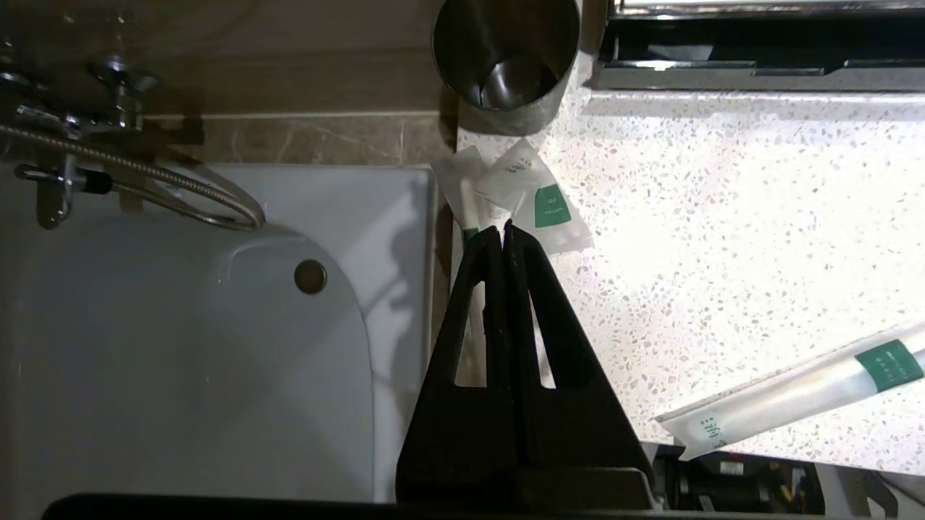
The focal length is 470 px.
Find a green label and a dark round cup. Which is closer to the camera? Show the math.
Green label: pixel (889, 365), depth ≈ 30.1 cm
Dark round cup: pixel (506, 57), depth ≈ 34.5 cm
Compare the depths: 30.1 < 34.5
Answer: green label
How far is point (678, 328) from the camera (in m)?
0.338
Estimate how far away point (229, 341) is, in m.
1.078
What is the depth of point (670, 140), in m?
0.332
